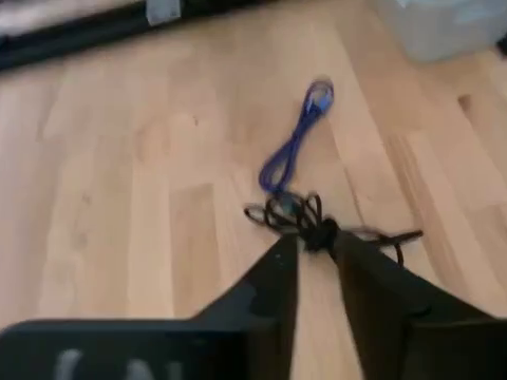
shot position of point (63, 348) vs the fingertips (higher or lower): Lower.
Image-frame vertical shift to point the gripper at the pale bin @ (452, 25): Up.
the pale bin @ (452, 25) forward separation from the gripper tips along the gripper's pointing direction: 0.30 m.
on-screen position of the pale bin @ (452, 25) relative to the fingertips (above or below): Above.
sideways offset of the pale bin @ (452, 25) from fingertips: Right by 0.17 m.
